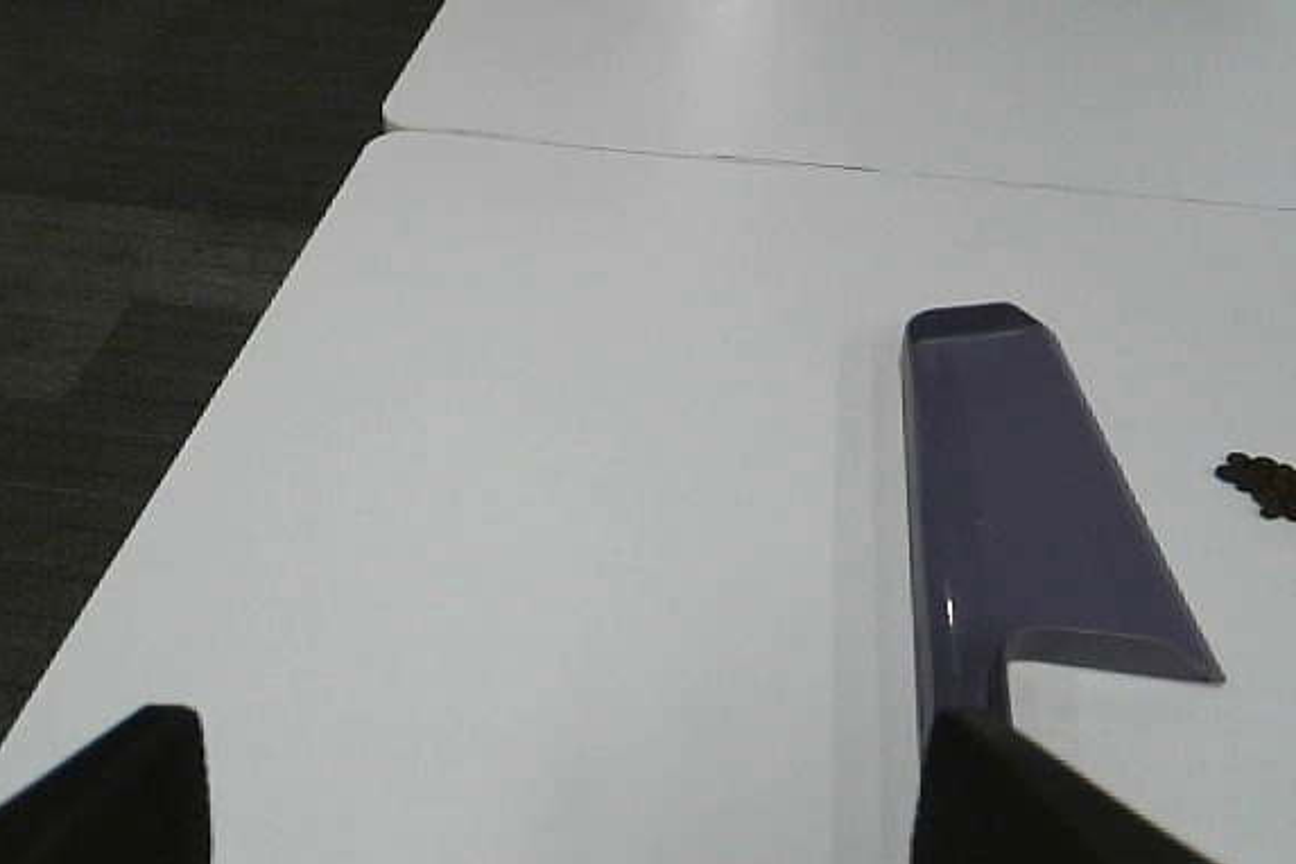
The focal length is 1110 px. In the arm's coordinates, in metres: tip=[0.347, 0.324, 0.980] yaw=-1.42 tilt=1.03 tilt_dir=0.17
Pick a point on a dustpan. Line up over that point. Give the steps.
Dustpan: pixel (1037, 510)
Going straight down, the gripper lands: below the picture
Offset right in the picture ~ 0.197 m
Offset up in the picture ~ 0.237 m
Picture right, in the arm's axes = (cos(yaw), sin(yaw)) = (cos(-1.42), sin(-1.42)) = (0.150, -0.989)
Picture up, in the arm's axes = (-sin(yaw), cos(yaw)) = (0.989, 0.150)
Move = offset right * picture right + offset up * picture up = 0.197 * (0.150, -0.989) + 0.237 * (0.989, 0.150) = (0.264, -0.159) m
Goal = tip + move = (0.347, 0.324) + (0.264, -0.159) = (0.611, 0.165) m
Length of the move = sqrt(0.264**2 + (-0.159)**2) = 0.308 m
Lined up already (within 0.02 m)? 0.308 >= 0.02, so no
